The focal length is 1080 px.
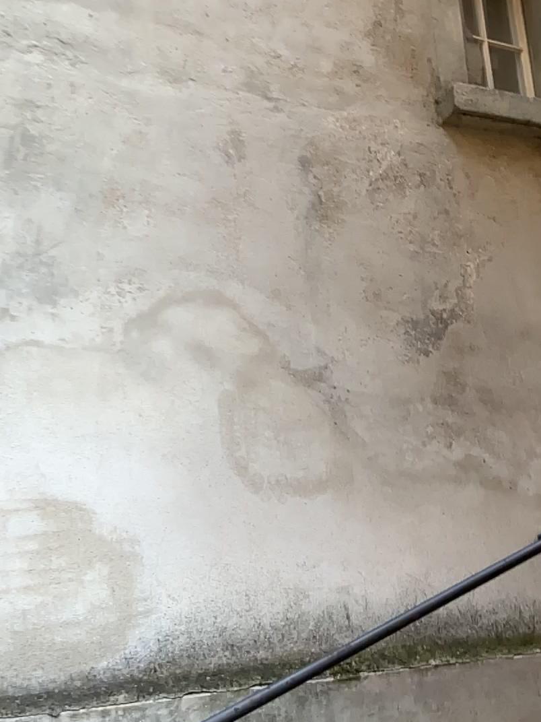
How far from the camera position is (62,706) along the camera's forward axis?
2.15 meters

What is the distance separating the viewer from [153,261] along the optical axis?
2670 millimetres

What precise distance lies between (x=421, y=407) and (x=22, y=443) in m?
1.04

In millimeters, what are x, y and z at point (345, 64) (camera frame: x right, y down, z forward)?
(220, -874, 3135)

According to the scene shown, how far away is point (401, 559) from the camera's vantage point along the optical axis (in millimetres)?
2620

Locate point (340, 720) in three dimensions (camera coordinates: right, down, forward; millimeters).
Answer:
(151, 765, 2349)

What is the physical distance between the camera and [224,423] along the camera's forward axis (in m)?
2.59

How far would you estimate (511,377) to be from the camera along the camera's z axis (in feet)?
9.81

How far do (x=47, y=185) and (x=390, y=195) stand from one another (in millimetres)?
988

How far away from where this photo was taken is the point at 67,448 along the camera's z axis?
94.5 inches

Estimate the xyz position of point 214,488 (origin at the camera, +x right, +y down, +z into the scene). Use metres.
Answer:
(-0.13, 0.29, 2.51)

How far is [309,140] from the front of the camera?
3003 mm

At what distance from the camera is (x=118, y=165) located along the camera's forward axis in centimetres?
271

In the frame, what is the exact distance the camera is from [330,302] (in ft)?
9.37

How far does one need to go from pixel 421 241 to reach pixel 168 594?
4.15ft
